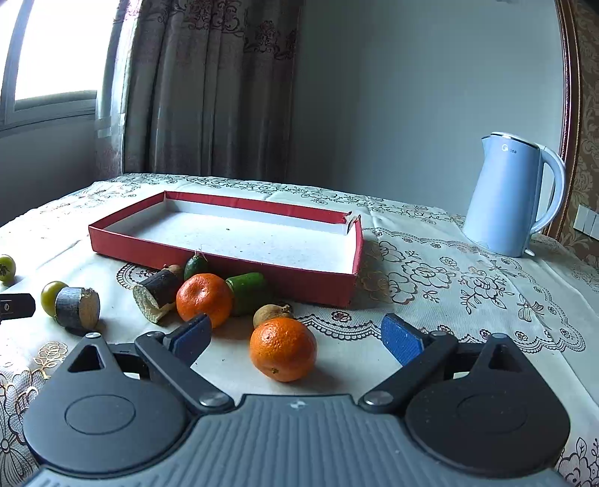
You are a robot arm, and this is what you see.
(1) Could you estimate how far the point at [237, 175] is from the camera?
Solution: I'd say 114.3 centimeters.
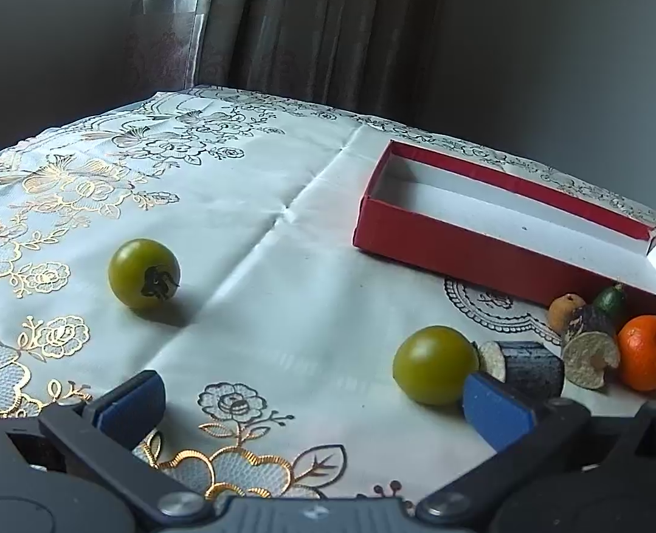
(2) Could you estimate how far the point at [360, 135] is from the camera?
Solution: I'd say 53.8 centimeters.
